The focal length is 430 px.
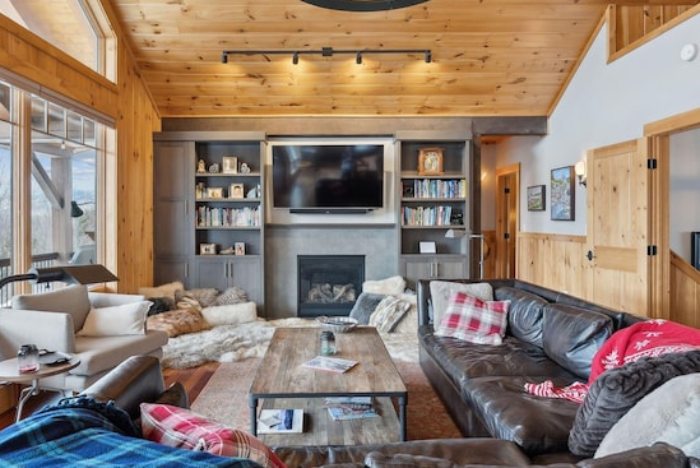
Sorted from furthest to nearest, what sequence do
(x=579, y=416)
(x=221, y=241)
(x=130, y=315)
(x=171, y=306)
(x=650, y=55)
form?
(x=221, y=241)
(x=171, y=306)
(x=650, y=55)
(x=130, y=315)
(x=579, y=416)

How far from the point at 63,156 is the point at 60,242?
0.80 metres

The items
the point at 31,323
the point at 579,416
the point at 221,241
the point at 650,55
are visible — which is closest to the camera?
the point at 579,416

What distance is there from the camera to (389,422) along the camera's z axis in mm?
2482

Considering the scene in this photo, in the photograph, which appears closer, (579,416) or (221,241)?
(579,416)

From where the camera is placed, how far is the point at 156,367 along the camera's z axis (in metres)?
1.72

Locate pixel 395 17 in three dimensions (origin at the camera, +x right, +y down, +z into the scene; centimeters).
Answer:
(48, -230, 451)

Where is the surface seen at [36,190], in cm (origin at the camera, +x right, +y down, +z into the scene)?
(-259, -36, 343)

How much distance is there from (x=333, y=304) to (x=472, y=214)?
2.20m

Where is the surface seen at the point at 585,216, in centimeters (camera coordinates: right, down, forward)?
(270, -21, 504)

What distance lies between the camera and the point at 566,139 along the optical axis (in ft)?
18.0

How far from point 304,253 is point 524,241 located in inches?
133

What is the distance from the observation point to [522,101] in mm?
5689

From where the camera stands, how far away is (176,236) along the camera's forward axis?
5509mm

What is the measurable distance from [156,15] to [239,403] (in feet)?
13.0

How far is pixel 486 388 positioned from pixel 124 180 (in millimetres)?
4268

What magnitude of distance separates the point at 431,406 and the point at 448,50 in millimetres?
3869

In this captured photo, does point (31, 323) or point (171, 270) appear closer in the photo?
point (31, 323)

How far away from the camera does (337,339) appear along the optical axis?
10.3ft

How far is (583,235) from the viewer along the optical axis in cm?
508

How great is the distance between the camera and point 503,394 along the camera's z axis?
85.4 inches

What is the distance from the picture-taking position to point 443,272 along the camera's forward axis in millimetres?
5662

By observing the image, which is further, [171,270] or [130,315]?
[171,270]
